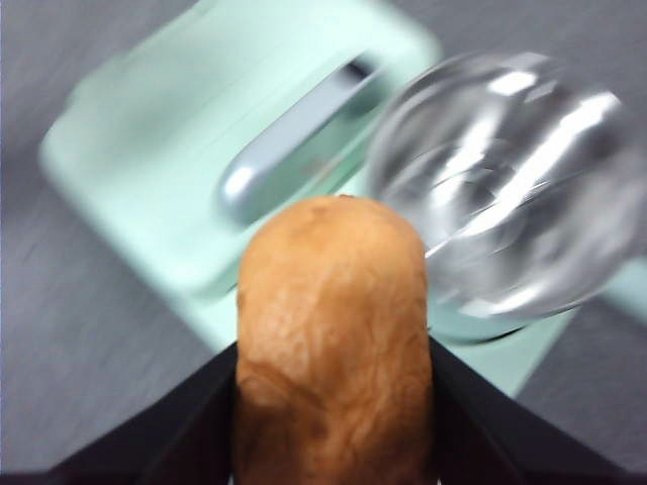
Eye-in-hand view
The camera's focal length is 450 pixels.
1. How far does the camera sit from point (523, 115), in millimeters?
Approx. 274 millimeters
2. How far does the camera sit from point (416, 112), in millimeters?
Approx. 279 millimeters
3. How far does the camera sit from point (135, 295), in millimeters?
Approx. 362 millimeters
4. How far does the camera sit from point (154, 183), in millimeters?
Approx. 300 millimeters
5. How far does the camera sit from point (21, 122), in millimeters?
Approx. 414 millimeters
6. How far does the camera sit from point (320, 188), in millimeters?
Approx. 324 millimeters
